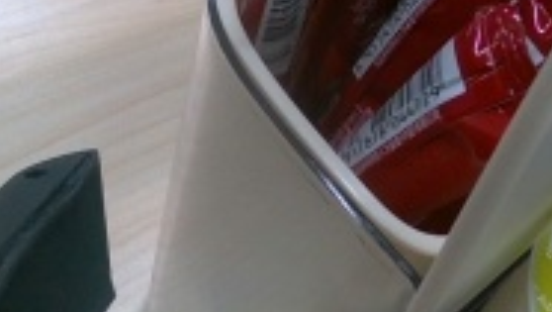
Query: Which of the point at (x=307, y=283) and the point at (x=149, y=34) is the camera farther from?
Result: The farther one is the point at (x=149, y=34).
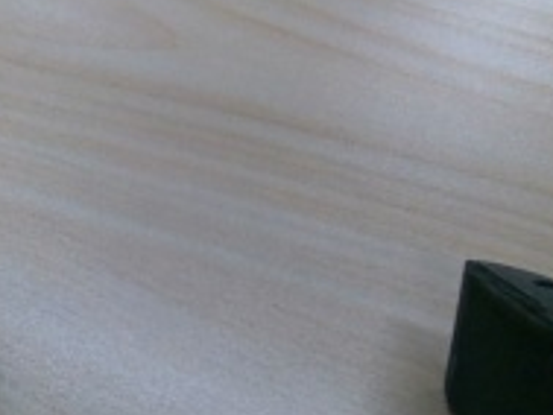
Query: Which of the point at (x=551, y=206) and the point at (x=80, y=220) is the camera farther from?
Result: The farther one is the point at (x=551, y=206).
